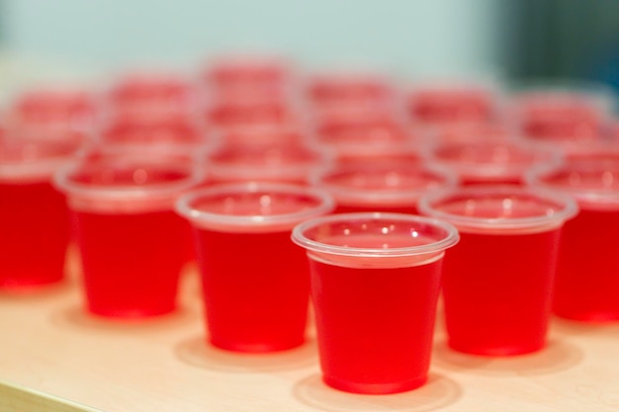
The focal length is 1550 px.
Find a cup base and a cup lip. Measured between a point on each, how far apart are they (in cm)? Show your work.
Cup base: at (375, 385), depth ~ 58.6 cm
Cup lip: at (376, 251), depth ~ 57.5 cm
Difference in the image plane ~ 5.1 cm
Depth difference = 58.6 - 57.5 = 1.1 cm
Straight-line distance = sqrt(difference in the image plane**2 + depth difference**2) = sqrt(5.1**2 + 1.1**2) = 5.2 cm
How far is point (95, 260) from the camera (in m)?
0.69
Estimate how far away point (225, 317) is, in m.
0.64
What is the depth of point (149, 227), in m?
0.68
